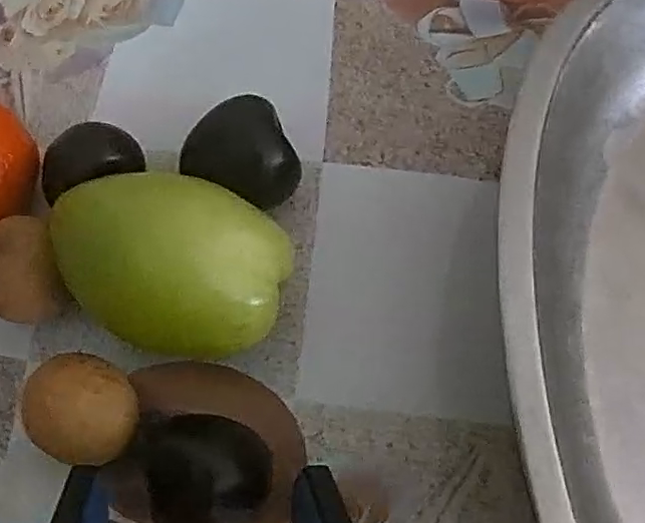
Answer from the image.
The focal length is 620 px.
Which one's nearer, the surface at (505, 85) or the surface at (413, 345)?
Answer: The surface at (413, 345)
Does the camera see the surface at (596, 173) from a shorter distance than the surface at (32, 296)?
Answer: No
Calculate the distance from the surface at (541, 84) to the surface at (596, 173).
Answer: Approx. 3.7 centimetres
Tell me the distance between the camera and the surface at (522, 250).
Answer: Approx. 11.6 centimetres
